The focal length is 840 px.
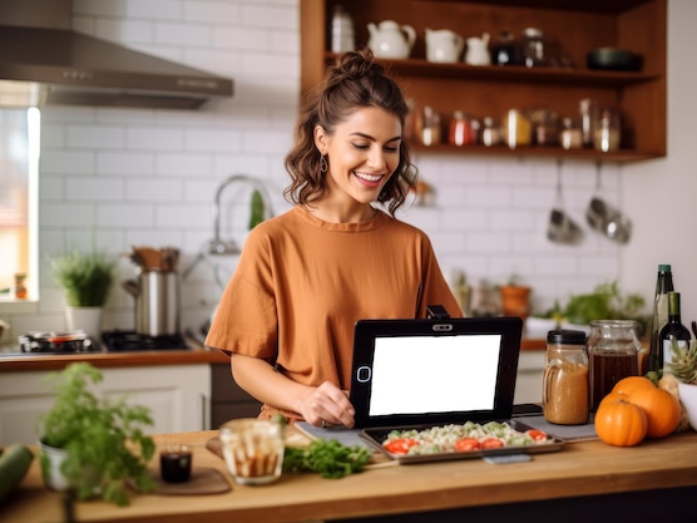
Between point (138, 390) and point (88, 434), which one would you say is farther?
point (138, 390)

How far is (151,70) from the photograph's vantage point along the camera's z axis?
11.4 feet

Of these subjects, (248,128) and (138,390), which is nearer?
(138,390)

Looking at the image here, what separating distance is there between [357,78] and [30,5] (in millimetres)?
2061

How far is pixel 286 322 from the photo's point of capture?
2196mm

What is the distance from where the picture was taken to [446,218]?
441cm

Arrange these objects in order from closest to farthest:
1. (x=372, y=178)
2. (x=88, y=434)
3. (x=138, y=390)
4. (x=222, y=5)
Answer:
(x=88, y=434) → (x=372, y=178) → (x=138, y=390) → (x=222, y=5)

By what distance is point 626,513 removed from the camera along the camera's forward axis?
171 centimetres

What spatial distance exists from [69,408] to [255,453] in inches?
13.2

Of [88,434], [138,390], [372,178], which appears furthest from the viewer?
[138,390]

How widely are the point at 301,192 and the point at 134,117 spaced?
1.88 m

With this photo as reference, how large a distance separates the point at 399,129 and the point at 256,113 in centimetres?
204

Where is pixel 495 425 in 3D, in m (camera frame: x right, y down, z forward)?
(0.33, 0.37, 1.87)

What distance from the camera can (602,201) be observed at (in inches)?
183

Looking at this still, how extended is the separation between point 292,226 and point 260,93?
6.55ft

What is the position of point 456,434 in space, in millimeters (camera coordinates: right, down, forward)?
(231, 368, 1789)

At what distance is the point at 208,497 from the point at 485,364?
77 centimetres

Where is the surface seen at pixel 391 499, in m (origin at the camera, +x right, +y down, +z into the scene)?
(0.08, 0.42, 1.48)

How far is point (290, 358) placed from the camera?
219 cm

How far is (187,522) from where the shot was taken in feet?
4.57

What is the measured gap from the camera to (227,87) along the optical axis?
3.58 meters

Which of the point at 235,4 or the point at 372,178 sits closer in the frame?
the point at 372,178

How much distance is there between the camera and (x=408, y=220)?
433 cm
